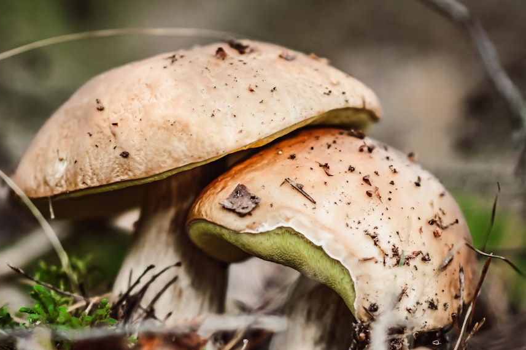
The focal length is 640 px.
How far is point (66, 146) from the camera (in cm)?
19.1
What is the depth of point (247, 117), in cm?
17.7
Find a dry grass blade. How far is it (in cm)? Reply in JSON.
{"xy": [30, 206], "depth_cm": 18.9}
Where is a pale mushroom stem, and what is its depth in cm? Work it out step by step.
Position in the image: (172, 250)
Opposite edges: (164, 179), (181, 320)
Size in pixels = √((181 - 164)² + (320 - 179)²) = 142 px
Real size ≈ 4.8 cm
Depth = focal length · real size / size in pixels = 640 · 4.8 / 142 = 21.6 cm
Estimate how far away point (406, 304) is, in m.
0.169
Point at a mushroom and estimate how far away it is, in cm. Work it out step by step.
Position in the image: (177, 146)
Opposite edges: (54, 214), (327, 62)
Size in pixels = √((327 - 54)² + (214 - 62)²) = 312 px
Real size ≈ 9.2 cm
Depth = focal length · real size / size in pixels = 640 · 9.2 / 312 = 18.9 cm
